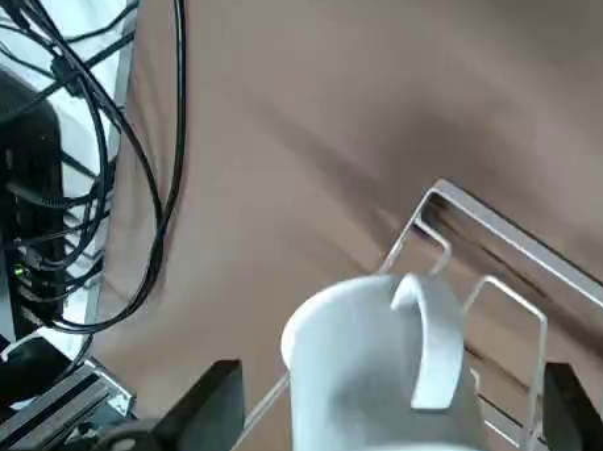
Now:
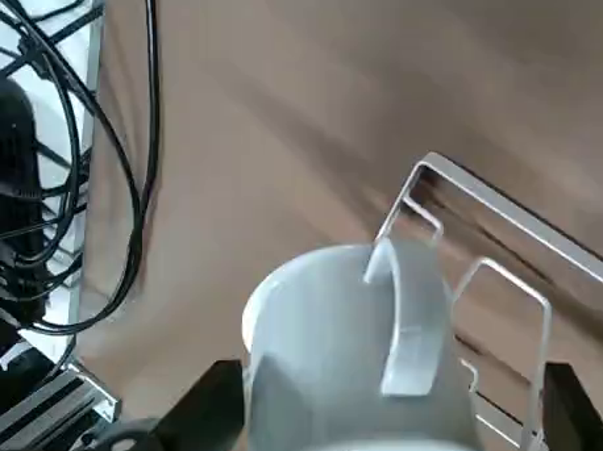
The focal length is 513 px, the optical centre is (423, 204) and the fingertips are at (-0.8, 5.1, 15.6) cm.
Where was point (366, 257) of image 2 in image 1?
[393, 287]
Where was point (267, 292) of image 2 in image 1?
[305, 318]
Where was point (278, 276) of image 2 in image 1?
[313, 304]
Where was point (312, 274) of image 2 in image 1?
[345, 303]
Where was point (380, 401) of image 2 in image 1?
[411, 418]
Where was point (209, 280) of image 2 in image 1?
[227, 288]
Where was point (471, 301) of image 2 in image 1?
[476, 312]
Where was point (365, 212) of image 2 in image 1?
[378, 231]
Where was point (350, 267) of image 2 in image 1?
[379, 297]
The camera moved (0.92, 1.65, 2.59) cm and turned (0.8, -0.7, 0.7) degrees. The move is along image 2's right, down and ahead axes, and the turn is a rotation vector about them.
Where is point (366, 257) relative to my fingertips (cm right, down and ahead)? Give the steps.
Match in image 1: (393, 287)
Lens distortion: small
With the camera's turn undone = (393, 287) rotated by (-0.8, 0.7, -0.7) degrees = (400, 295)
Shift in y = 295 - 257 = 38 px
Pixels from centre = 295 - 204 = 91 px
Depth = (focal length × move down - pixels from centre × move ahead) / shift = (513 × 1.65 - 91 × 2.59) / 38 = (846.45 - 235.69) / 38 = 610.76 / 38 = 16.1 cm
Right of the camera = (x - centre x) × depth / focal length = (366 - 423) × 16.1 / 513 = -1.8 cm
Down from the camera = (y - centre y) × depth / focal length = (257 - 204) × 16.1 / 513 = 1.7 cm
Offset = (right, down, depth) - fingertips = (-1.8, 1.7, 16.1) - (-0.8, 5.1, 15.6) = (-1.0, -3.4, 0.5) cm
Is that point where the fingertips would close? no
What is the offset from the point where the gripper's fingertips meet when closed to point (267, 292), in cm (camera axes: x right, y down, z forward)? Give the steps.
Match in image 1: (305, 318)
Lens distortion: small
With the camera's turn undone = (305, 318) rotated by (-0.8, 0.7, -0.7) degrees = (313, 327)
Shift in x = 313 - 267 = 46 px
Pixels from centre = 313 - 423 = -110 px
Depth = (focal length × move right - pixels from centre × move ahead) / shift = (513 × 0.92 - (-110) × 2.59) / 46 = (471.96 - (-284.9)) / 46 = 756.86 / 46 = 16.5 cm
Right of the camera = (x - centre x) × depth / focal length = (267 - 423) × 16.5 / 513 = -5.0 cm
Down from the camera = (y - centre y) × depth / focal length = (292 - 204) × 16.5 / 513 = 2.8 cm
Offset = (right, down, depth) - fingertips = (-5.0, 2.8, 16.5) - (-0.8, 5.1, 15.6) = (-4.2, -2.3, 0.9) cm
Is that point where the fingertips would close? no
